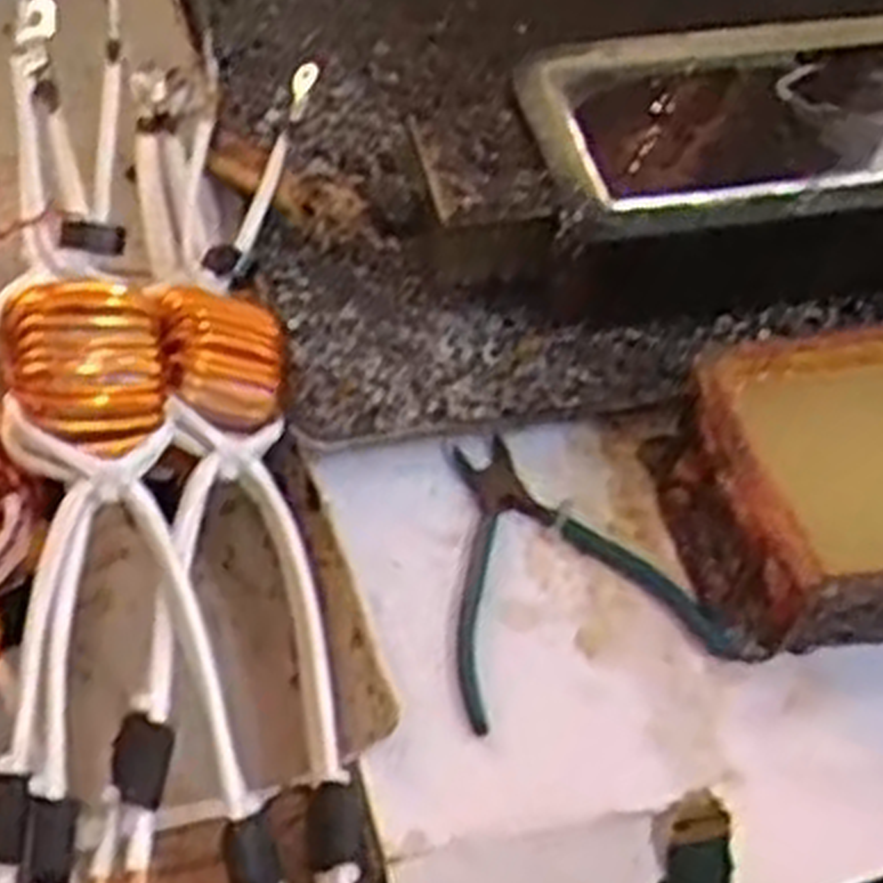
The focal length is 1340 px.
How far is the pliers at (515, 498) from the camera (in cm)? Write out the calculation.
Opposite edges: (453, 653), (753, 653)
Actual size across the view ≈ 13.9 cm
Size in pixels = 753 - 453 = 300 px
Distance from the camera = focal length × actual size / size in pixels = 1340 × 13.9 / 300 = 62.1 cm
